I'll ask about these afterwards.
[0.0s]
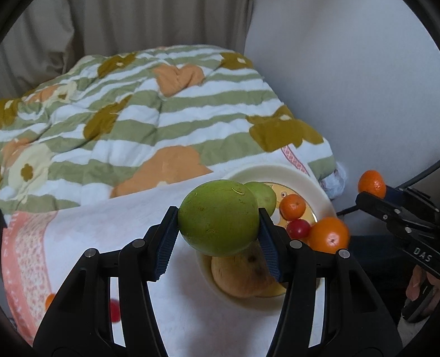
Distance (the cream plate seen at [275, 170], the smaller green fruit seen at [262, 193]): 6.2 centimetres
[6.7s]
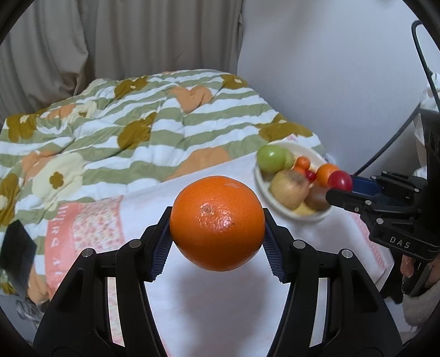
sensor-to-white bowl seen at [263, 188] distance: 29.9 centimetres
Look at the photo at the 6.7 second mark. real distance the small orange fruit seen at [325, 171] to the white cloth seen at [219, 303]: 31.4 centimetres
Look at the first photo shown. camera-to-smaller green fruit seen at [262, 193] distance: 18.9 centimetres
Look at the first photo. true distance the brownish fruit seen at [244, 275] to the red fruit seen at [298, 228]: 10.6 centimetres
